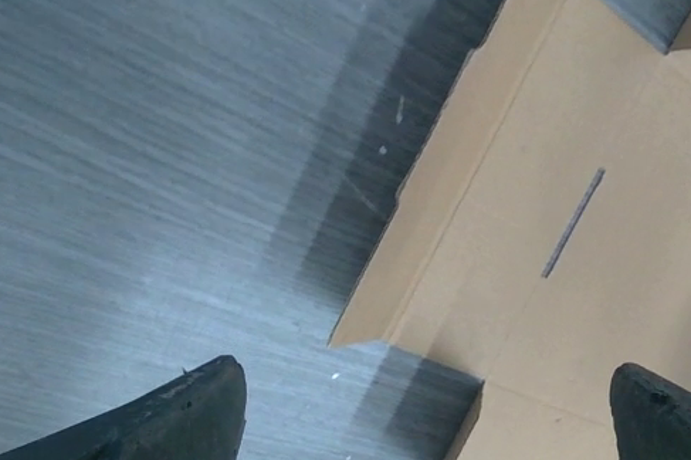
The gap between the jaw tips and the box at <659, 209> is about 220 mm.
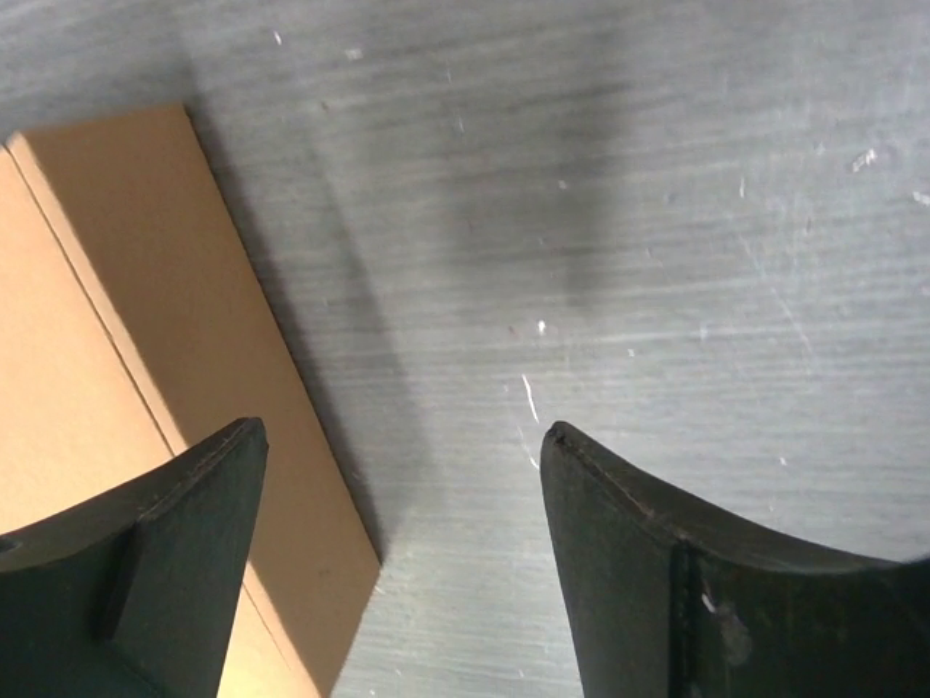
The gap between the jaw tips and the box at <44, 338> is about 91 mm.
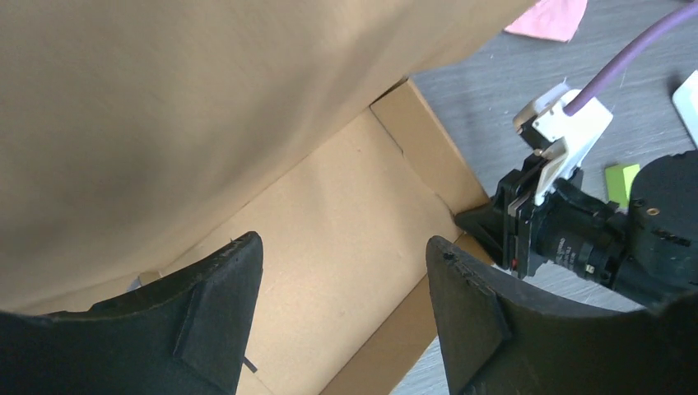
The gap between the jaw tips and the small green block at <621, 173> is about 435 mm.
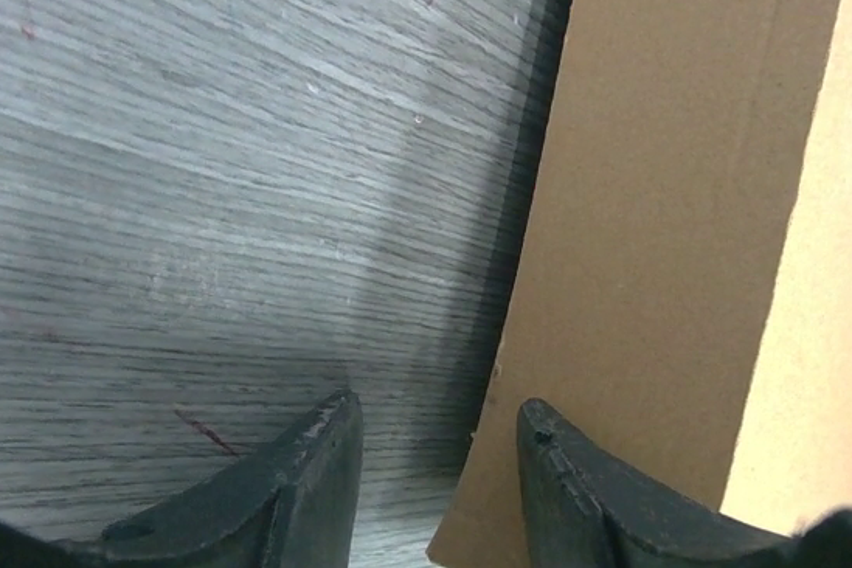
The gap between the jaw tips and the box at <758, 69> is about 99 mm.
